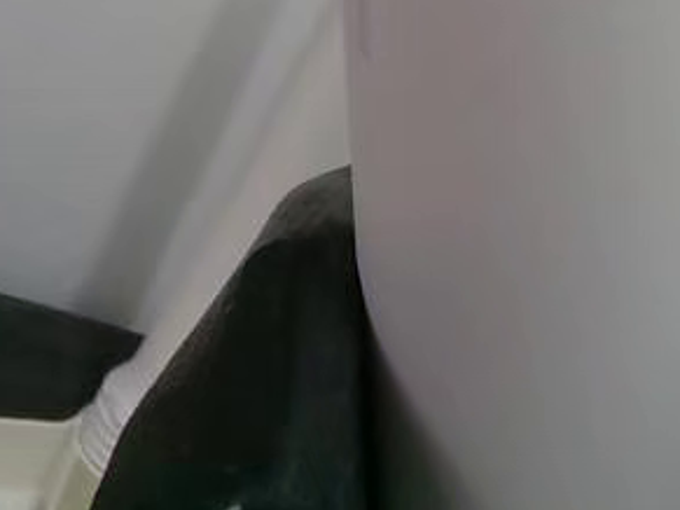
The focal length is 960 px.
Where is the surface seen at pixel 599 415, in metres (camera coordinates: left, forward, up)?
(-0.017, 0.061, -0.010)

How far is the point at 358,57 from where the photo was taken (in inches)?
2.60

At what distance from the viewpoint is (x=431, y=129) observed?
0.061 metres

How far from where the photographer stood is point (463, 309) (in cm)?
6.3

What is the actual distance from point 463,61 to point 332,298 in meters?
0.020

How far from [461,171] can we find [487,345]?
12 millimetres

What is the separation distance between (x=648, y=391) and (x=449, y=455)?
0.015 metres

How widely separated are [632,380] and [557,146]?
0.016 metres

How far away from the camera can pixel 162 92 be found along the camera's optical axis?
15.31 inches

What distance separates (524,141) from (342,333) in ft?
0.062

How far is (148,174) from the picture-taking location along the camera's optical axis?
0.399 m

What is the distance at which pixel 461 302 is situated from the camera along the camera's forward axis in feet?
0.206

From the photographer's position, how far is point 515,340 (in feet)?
0.201

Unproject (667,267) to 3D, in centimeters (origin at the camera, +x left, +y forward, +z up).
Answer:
(-2.1, 5.8, -0.1)

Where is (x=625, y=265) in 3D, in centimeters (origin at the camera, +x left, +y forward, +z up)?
(-1.8, 5.8, -0.1)

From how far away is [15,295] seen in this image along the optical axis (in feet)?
1.320

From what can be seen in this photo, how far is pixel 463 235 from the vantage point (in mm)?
61
